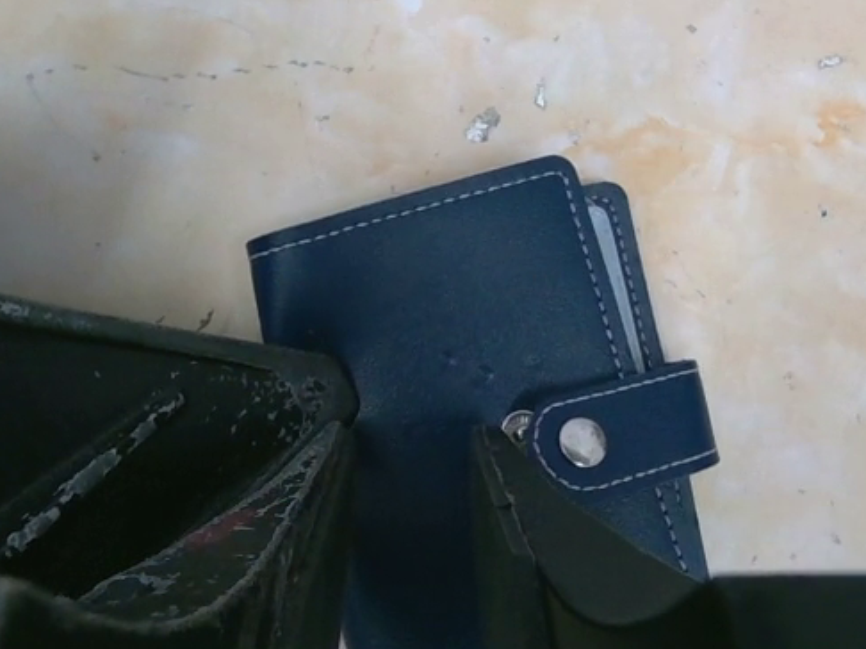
[request] Suppose the wrist-camera picture is spun 180 degrees. Of the blue wallet near 467,287 or the silver snap near 581,435, which ends up closer to the image's bottom? Return JSON.
[reply] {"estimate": "the blue wallet"}
[request] Would nudging the camera leftward bring the silver snap near 581,435 closer to the middle of the view? Return JSON.
[reply] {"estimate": "no"}
[request] If the camera had to face the silver snap near 581,435 squarely, which way would it rotate, right or left? Return JSON.
[reply] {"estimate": "right"}
